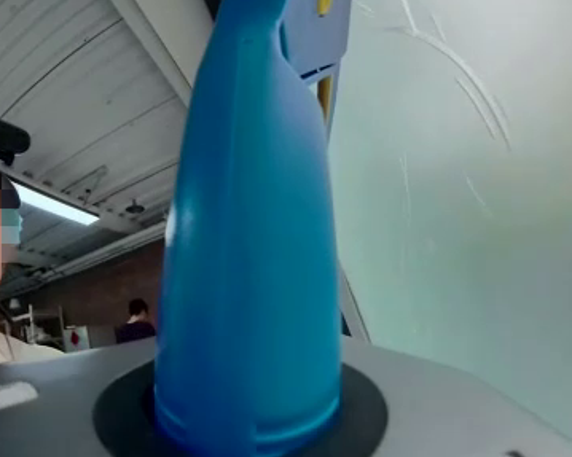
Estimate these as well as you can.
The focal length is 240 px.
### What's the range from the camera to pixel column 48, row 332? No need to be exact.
Estimated at 272 cm.

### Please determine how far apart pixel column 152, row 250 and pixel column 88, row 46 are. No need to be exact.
Around 271 cm, point to point.

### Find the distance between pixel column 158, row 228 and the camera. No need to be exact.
Close to 280 cm.

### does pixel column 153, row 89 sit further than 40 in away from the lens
Yes.

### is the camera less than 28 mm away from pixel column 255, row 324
No.

